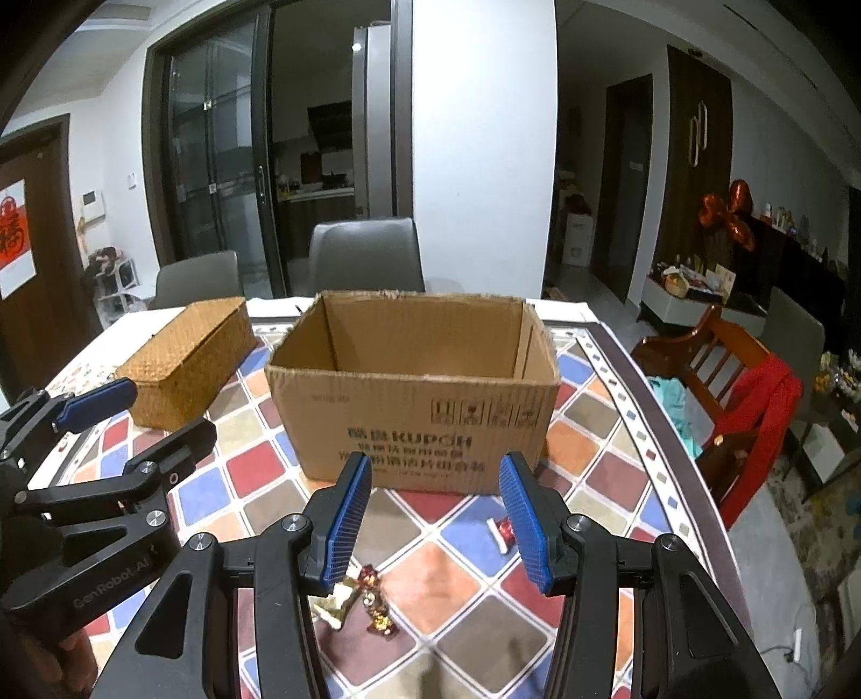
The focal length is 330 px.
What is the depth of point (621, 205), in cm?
249.5
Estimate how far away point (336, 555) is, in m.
0.074
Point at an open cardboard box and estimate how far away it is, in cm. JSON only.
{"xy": [420, 404], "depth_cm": 24.2}
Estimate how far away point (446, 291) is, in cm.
151.1
